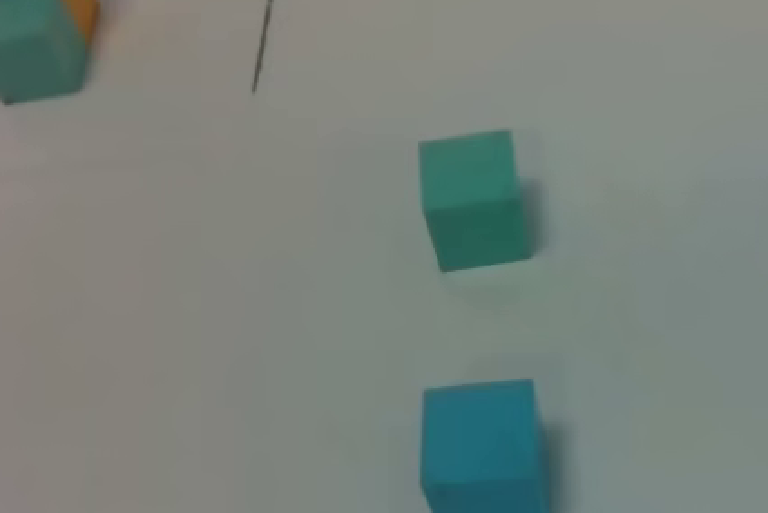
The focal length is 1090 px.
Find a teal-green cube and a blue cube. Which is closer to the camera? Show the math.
Teal-green cube: pixel (470, 187), depth ≈ 45.8 cm
Blue cube: pixel (482, 455), depth ≈ 37.0 cm
Compare the depths: 37.0 < 45.8
Closer to the camera: blue cube
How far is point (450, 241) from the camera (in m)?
0.47
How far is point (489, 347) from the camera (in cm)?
45.4
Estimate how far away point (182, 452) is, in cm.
43.1
